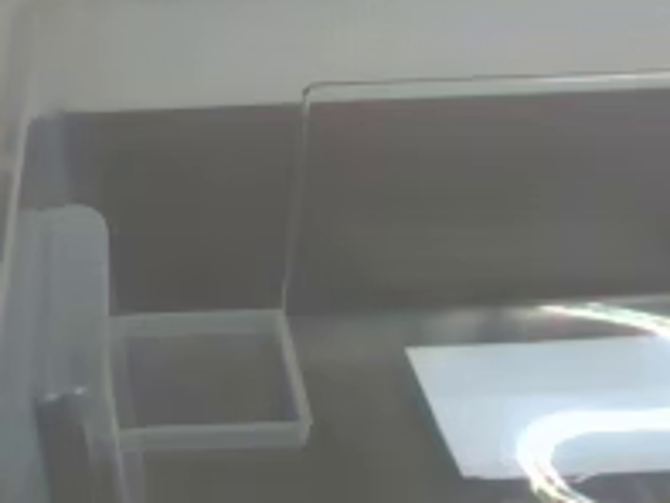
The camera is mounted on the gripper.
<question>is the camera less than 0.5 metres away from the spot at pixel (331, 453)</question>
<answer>Yes</answer>
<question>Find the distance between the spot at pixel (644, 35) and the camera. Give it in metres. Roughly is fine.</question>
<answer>It's about 0.40 metres away.</answer>
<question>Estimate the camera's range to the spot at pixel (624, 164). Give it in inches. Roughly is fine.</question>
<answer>About 17 inches from the camera.</answer>
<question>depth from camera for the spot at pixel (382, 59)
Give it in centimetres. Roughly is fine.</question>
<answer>About 38 centimetres from the camera.</answer>
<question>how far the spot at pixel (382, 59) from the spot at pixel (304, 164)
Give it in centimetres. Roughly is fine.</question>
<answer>approx 5 centimetres</answer>
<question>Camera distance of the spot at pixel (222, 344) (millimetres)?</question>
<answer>420 millimetres, roughly.</answer>
